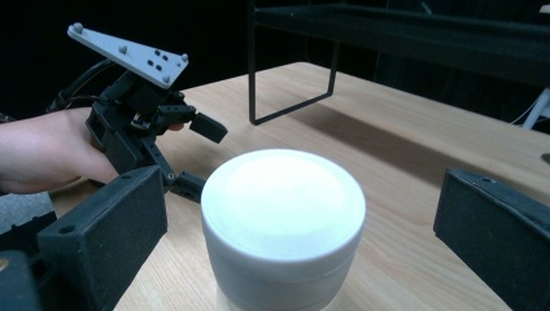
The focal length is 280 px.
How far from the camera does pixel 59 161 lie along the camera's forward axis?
0.467 ft

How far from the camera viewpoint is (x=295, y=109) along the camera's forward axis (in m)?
0.32

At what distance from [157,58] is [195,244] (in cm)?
10.4

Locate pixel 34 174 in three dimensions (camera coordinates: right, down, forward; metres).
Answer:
(-0.122, 0.010, 0.143)

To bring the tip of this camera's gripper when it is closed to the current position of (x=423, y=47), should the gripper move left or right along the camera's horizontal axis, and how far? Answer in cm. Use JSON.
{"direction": "right", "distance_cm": 6.6}

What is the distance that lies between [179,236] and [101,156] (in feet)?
0.20

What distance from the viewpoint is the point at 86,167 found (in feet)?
0.47

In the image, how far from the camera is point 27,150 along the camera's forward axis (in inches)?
5.45

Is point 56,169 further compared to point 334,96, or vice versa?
point 334,96

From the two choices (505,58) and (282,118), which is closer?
(505,58)

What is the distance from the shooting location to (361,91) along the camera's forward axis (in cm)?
37.8

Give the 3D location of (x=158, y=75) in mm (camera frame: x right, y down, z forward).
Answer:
(-57, -39, 138)

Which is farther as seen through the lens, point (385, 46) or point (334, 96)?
point (334, 96)

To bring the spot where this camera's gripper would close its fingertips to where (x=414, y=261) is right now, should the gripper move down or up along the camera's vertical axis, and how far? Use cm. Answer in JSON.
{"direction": "down", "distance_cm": 5.7}

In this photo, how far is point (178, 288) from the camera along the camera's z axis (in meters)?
0.14

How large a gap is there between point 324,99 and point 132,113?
249 mm

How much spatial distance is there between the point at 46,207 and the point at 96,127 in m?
0.10

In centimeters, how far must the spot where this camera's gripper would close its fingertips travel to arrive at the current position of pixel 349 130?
19.7

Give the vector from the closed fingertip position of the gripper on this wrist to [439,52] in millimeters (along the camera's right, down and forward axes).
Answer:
(71, -57, 24)

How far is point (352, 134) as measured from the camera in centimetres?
28.7

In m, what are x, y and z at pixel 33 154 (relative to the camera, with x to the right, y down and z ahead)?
(-0.120, 0.000, 0.139)

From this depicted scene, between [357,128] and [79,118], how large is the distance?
9.47 inches

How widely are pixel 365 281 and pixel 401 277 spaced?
2.2 centimetres

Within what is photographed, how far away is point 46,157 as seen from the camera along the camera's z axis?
141 mm

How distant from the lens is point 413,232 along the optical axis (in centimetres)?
18.4
